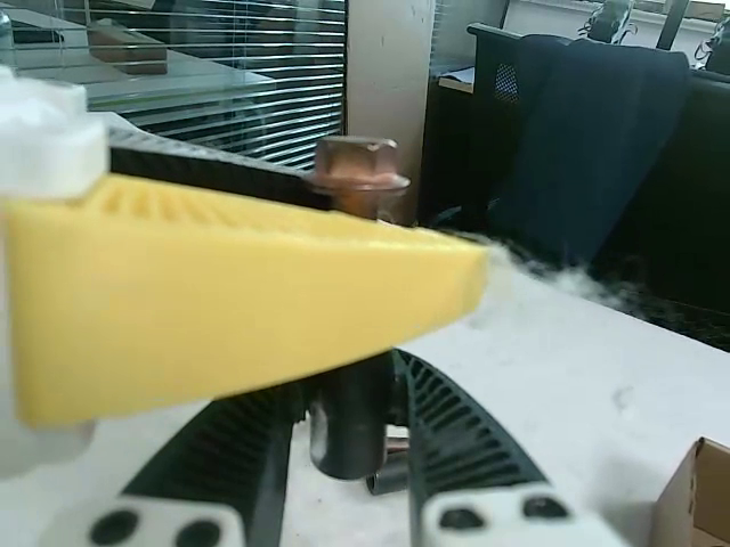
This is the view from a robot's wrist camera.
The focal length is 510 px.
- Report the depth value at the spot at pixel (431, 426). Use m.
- Approximately 0.101m
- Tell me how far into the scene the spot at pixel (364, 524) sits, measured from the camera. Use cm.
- Approximately 23.2cm
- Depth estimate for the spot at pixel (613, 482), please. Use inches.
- Approximately 10.9in
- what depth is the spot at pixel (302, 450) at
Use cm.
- Approximately 26.1cm
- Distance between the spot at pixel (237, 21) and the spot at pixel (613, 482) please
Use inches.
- Approximately 27.3in
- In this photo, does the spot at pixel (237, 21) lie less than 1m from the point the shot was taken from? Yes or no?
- Yes
